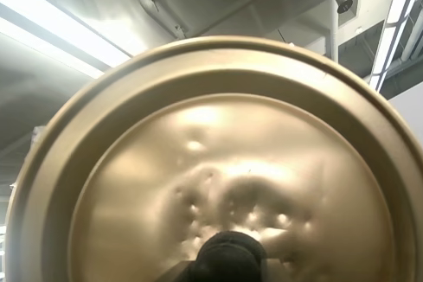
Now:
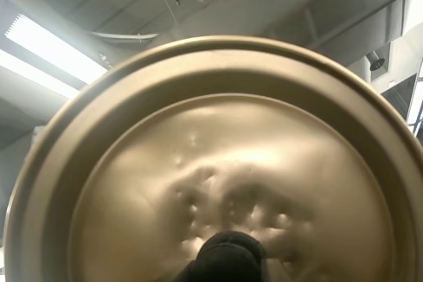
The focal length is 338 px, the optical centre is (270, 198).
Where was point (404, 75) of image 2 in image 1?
[372, 21]
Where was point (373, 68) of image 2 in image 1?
[340, 11]
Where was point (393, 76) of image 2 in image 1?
[360, 22]
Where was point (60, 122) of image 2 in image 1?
moved
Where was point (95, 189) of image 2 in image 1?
moved
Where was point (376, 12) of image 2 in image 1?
out of view
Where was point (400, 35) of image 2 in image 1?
out of view
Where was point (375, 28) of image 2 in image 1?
out of view
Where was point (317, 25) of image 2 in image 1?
out of view
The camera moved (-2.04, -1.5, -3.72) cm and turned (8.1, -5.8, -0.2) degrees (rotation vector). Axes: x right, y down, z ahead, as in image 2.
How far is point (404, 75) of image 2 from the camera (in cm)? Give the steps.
Match in image 1: (372, 21)
Lens distortion: small
Without the rotation = (372, 21) rotated by (-8.1, 5.8, 0.2) degrees = (404, 73)
Parallax in y = 73 - 75 = -2 px, too small to triangulate
Estimated depth ~ 387.0 cm
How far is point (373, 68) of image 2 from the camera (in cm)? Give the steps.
Match in image 1: (340, 11)
Lens distortion: small
Without the rotation = (340, 11) rotated by (-8.1, 5.8, 0.2) degrees = (371, 66)
Parallax in x = 371 - 373 = -2 px, too small to triangulate
Estimated depth ~ 328.3 cm
